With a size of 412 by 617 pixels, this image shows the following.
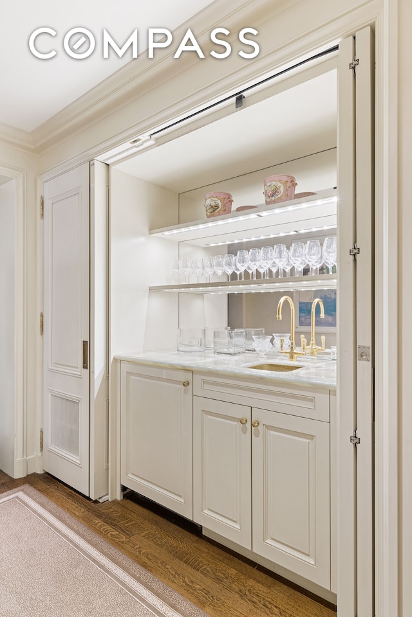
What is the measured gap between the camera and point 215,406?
187 cm

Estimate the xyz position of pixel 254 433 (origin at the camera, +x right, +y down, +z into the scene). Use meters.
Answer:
(0.22, 0.57, 1.71)

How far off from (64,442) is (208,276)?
154cm

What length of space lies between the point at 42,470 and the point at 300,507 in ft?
6.98

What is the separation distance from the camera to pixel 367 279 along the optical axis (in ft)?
4.22

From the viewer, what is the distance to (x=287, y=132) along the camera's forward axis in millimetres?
1978

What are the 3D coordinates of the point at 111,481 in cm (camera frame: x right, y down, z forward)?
(-61, 113, 244)

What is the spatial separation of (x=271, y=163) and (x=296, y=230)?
470 mm

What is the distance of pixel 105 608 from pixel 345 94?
2193 mm

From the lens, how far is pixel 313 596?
1579 mm

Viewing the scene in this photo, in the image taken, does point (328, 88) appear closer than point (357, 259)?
No

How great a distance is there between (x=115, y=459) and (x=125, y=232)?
1.50 metres

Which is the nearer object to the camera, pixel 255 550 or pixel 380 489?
pixel 380 489

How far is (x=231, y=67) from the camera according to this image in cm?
165

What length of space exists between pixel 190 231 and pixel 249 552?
1.87 m

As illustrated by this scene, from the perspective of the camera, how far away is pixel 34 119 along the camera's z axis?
8.30 ft

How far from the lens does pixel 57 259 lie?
2699mm

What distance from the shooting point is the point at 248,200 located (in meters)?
2.61

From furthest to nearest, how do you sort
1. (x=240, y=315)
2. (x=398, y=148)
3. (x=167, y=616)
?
(x=240, y=315), (x=167, y=616), (x=398, y=148)

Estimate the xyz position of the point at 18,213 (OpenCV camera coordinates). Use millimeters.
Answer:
(-1392, -709, 2783)

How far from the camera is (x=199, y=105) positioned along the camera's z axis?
1.81m

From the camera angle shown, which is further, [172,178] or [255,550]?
[172,178]

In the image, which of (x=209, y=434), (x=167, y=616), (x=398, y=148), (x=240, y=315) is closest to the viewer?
(x=398, y=148)
